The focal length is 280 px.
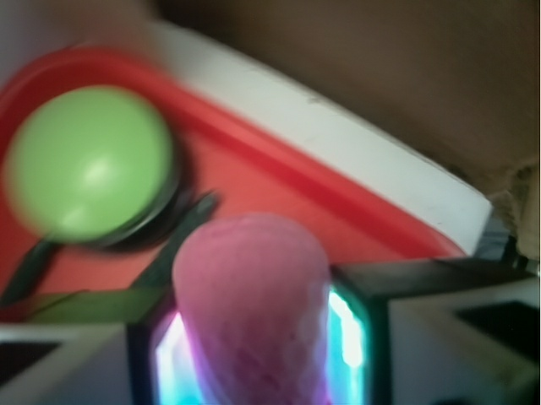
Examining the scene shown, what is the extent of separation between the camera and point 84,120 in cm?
11.4

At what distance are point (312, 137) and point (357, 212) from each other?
51mm

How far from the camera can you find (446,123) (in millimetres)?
145

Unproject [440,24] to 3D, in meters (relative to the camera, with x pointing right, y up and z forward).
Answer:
(0.076, 0.076, 0.106)

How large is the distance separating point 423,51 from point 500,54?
0.03m

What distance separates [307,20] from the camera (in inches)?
5.38

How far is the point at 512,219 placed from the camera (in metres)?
0.15

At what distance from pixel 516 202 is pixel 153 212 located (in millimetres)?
199

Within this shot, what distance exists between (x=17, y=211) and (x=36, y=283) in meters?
0.04

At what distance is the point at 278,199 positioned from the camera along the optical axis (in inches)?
5.89

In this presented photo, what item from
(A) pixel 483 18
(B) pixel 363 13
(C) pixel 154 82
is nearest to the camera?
(A) pixel 483 18

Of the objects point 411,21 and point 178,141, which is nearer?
point 411,21

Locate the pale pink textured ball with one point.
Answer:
[253, 311]

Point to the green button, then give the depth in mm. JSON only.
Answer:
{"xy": [84, 160], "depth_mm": 111}

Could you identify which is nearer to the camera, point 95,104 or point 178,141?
point 95,104

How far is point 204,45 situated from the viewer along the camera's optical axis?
0.552 ft

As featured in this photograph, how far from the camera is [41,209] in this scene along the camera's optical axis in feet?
0.36

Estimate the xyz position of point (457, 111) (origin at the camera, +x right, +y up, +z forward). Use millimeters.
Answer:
(104, 49, 137)

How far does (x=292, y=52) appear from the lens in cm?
15.8
